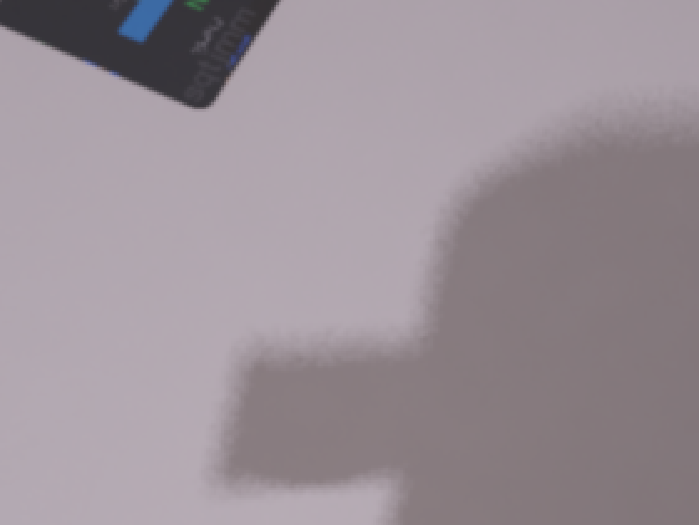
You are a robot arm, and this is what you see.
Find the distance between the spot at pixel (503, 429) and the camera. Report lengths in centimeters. 20cm
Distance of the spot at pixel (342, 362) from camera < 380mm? yes
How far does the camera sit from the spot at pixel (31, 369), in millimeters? 212mm
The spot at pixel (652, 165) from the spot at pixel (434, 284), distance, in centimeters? 5cm
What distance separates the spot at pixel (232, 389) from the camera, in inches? 8in
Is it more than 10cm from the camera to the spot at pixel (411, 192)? yes
